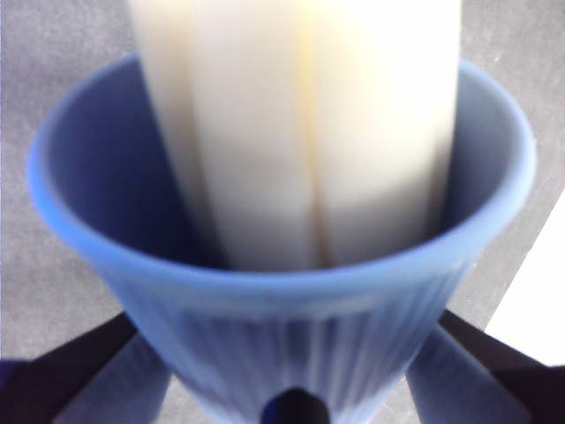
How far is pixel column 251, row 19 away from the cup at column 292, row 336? 2.4 inches
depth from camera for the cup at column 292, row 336 2.4 inches
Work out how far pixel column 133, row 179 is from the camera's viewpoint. 3.7 inches
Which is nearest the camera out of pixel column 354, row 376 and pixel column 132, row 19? Pixel column 354, row 376
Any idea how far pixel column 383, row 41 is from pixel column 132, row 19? 4.5 inches
